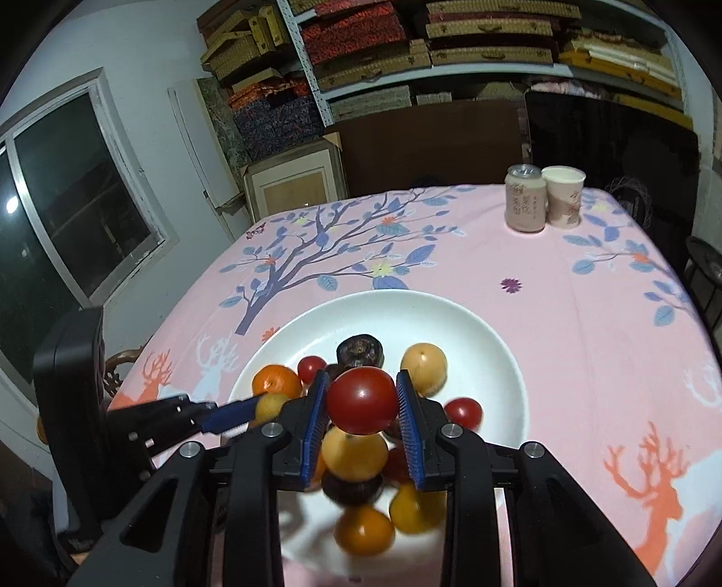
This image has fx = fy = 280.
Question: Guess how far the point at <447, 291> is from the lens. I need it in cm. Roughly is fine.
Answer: 32 cm.

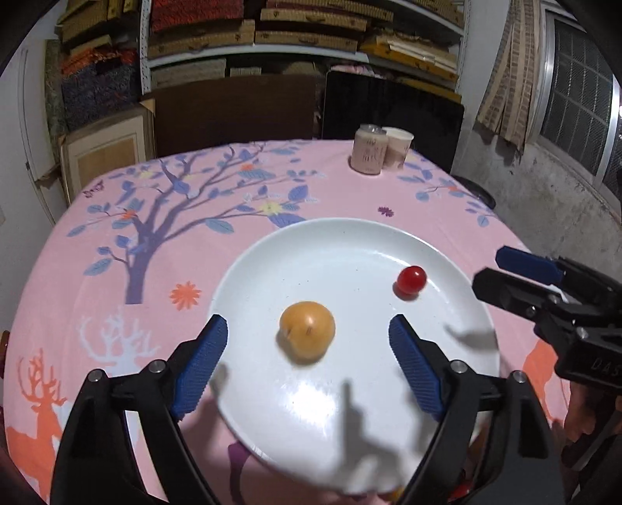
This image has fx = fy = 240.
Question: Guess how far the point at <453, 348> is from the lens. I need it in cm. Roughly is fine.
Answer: 19 cm.

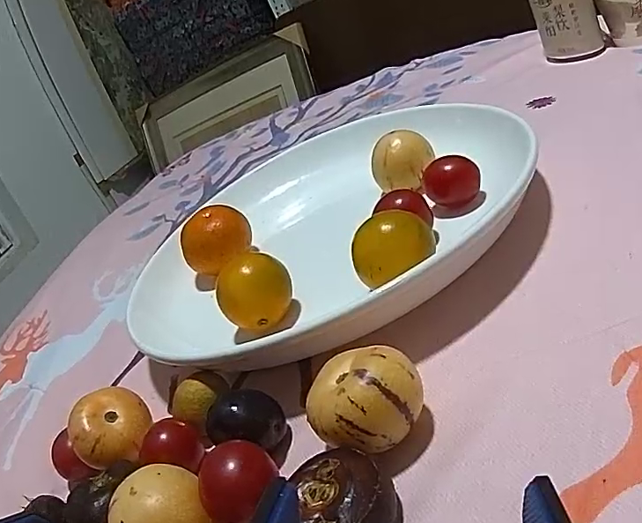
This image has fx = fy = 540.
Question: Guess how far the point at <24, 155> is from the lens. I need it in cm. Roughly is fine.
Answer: 147 cm.

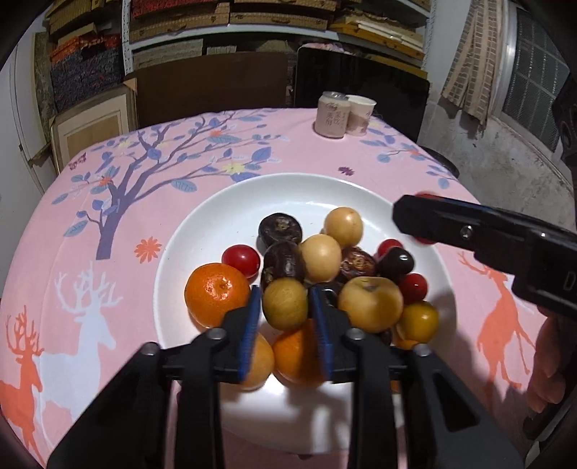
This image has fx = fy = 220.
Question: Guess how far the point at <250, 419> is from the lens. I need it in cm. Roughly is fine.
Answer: 11 cm.

